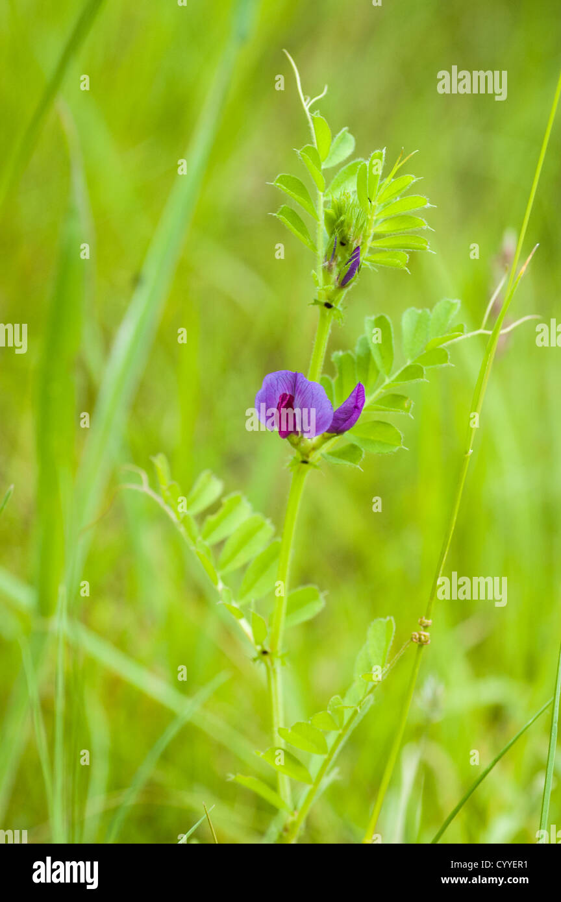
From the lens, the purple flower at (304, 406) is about 20 centimeters away.
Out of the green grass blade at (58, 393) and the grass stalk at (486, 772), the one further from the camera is the green grass blade.
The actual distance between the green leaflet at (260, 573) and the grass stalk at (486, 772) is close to 6 centimeters.
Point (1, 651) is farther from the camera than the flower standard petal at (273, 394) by 14 centimeters.
